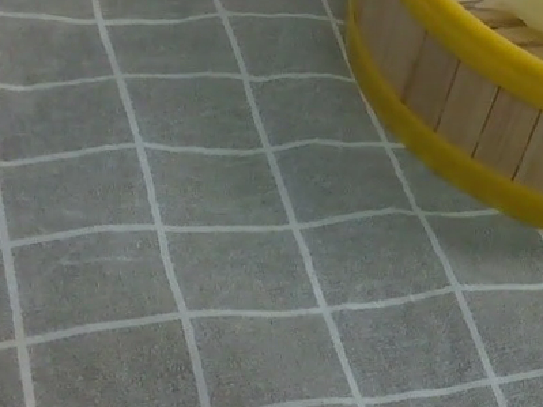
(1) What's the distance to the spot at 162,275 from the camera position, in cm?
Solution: It's 42.3 centimeters away.
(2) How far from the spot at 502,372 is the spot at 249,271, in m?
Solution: Roughly 0.095 meters in a straight line.
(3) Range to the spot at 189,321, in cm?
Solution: Roughly 41.1 centimeters.
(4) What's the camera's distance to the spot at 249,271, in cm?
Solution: 43.5 centimeters, roughly.
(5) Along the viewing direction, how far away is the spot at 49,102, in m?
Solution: It's roughly 0.474 meters from the lens.
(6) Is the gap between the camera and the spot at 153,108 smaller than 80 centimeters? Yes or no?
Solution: yes
